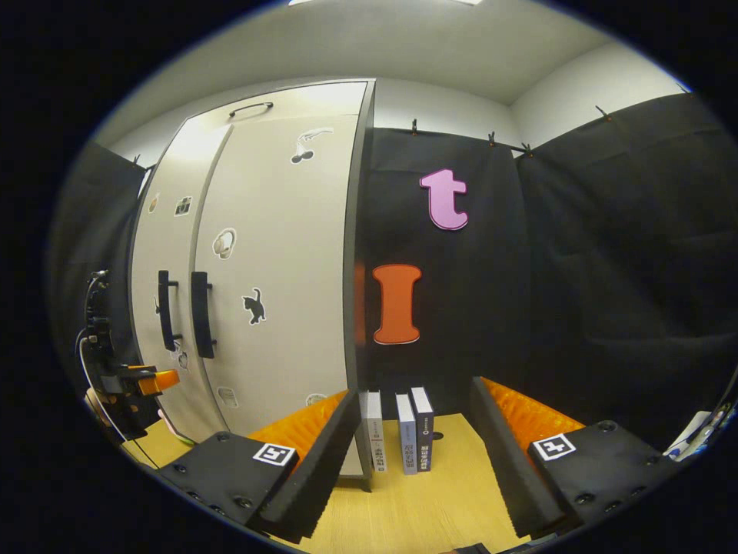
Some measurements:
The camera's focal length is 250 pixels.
Which lies at a shorter distance from the camera: the surface at [394, 259] or the surface at [326, 105]? Answer: the surface at [326, 105]
Point to a black cloth wall. Answer: [607, 270]
